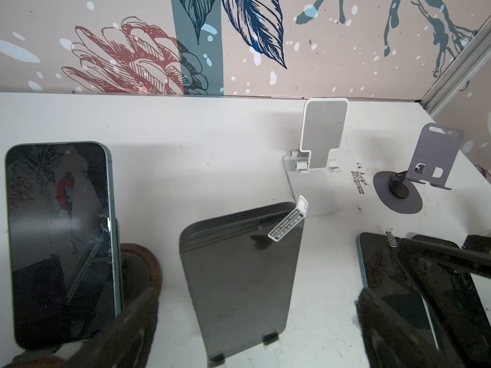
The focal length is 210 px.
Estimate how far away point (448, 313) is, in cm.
11.8
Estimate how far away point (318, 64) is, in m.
0.473
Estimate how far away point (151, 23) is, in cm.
36.9
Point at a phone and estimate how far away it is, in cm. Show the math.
Location: (61, 220)
Opposite edges: (58, 143), (70, 341)
Size in pixels = sqrt((70 - 58)**2 + (341 - 143)**2) = 198 px
Actual size ~ 14.5 cm
Depth = focal length * actual size / size in pixels = 210 * 14.5 / 198 = 15.4 cm
